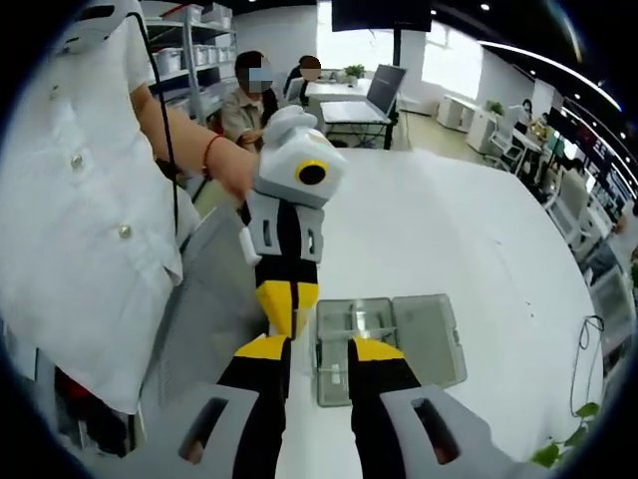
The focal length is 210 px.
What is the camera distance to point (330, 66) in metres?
3.116

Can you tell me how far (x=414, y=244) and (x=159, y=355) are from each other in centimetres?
50.3

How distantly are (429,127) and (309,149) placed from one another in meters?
4.430

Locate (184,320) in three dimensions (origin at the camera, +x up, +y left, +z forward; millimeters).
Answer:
(-101, 178, 223)

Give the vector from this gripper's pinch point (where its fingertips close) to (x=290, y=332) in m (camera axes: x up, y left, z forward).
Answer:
(-0.007, 0.027, 0.027)

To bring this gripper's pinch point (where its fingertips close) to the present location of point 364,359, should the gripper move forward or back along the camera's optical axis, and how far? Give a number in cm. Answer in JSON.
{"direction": "back", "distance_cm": 4.3}

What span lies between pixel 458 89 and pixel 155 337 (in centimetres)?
576.5

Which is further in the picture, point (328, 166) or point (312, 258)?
point (312, 258)

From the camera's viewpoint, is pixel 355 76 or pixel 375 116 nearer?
pixel 375 116

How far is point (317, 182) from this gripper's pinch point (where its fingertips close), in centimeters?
12.8

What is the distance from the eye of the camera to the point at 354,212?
0.512m

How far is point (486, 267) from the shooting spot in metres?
0.392

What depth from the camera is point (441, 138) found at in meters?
2.932

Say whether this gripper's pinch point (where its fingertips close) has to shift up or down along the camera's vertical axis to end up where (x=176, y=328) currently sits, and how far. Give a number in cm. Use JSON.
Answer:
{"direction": "down", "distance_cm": 4.6}

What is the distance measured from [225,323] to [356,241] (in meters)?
0.305

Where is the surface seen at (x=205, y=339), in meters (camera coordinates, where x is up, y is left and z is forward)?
(-0.134, 0.159, 0.242)

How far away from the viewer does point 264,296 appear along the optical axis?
15.7 cm

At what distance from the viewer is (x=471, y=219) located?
50.2 centimetres

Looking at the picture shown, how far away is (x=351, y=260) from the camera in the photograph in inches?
16.41

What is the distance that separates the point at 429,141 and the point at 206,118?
3127 mm

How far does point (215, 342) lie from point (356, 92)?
238.0cm

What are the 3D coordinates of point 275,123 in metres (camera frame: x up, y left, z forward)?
(0.102, 0.037, 0.155)

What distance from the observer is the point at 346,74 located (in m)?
2.286

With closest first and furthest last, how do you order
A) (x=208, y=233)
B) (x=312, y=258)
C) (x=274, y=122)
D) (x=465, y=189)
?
(x=274, y=122) < (x=312, y=258) < (x=208, y=233) < (x=465, y=189)

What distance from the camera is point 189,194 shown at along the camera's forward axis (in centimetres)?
167.0

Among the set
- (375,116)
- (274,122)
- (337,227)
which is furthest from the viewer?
(375,116)

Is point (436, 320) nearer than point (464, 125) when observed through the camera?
Yes
